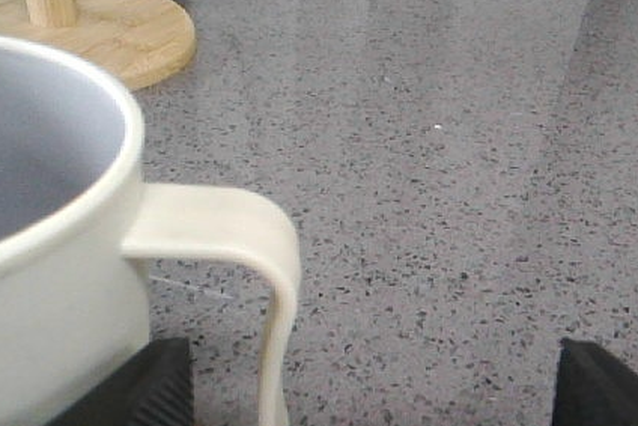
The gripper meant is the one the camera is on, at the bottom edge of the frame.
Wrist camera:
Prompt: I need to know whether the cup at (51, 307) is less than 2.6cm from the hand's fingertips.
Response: no

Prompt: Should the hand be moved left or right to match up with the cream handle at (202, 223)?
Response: Pretty sure it's left.

